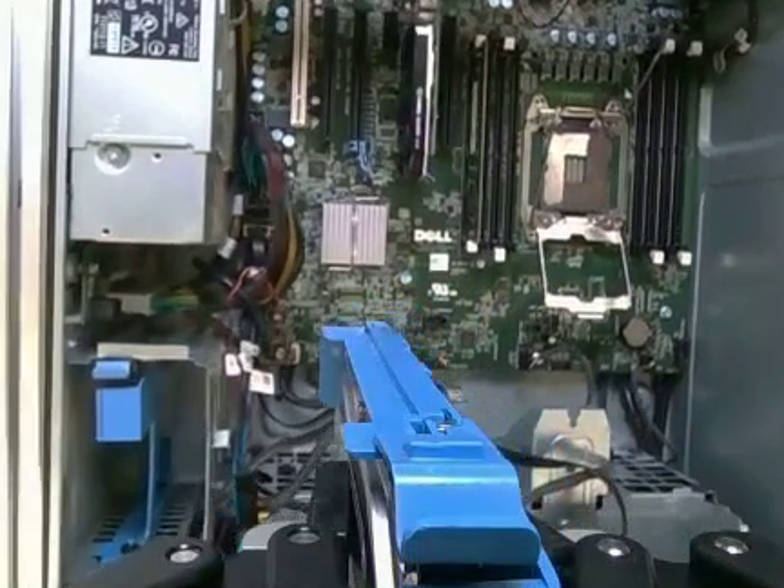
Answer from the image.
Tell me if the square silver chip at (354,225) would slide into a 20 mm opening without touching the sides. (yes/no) no
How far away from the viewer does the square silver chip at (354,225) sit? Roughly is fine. 484 mm
